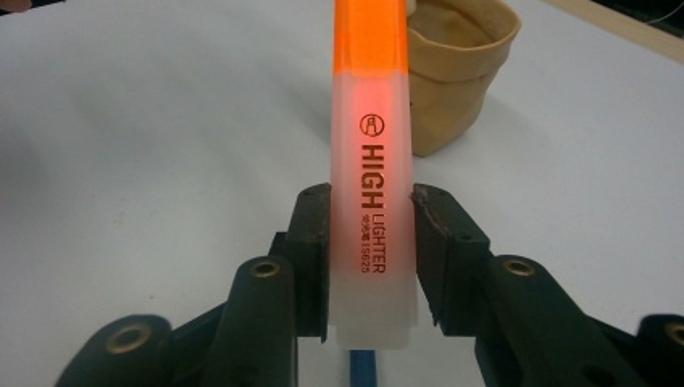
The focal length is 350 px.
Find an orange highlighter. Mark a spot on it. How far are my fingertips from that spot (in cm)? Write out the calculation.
Where the fingertips would meet: pixel (368, 213), depth ≈ 11.2 cm
Orange highlighter: pixel (371, 212), depth ≈ 8.4 cm
Forward = object depth - fingertip depth = 8.4 - 11.2 = -2.8 cm
Right of the fingertips ≈ -0.1 cm
Down from the fingertips ≈ -0.2 cm
Total distance = √(forward² + right² + down²) = √((-2.8)² + (-0.1)² + (-0.2)²) = 2.8 cm
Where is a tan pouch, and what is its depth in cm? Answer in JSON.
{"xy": [462, 29], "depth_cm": 21.1}
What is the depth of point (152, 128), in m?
0.22
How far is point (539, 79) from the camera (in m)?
0.27
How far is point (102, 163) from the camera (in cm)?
20.6
